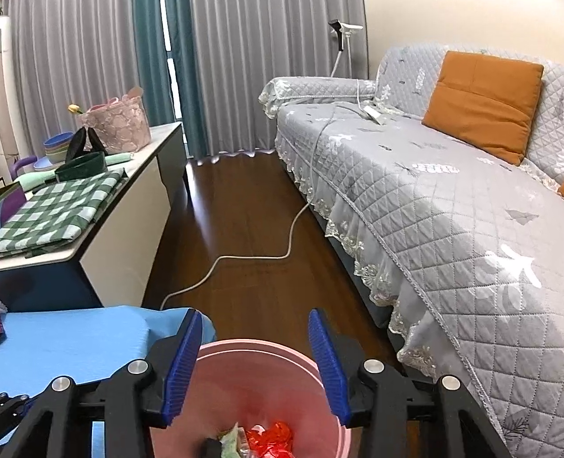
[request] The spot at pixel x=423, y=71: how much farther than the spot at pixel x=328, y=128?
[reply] 24.3 cm
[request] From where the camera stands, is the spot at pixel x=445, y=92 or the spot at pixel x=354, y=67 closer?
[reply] The spot at pixel x=445, y=92
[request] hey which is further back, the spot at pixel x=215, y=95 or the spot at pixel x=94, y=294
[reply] The spot at pixel x=215, y=95
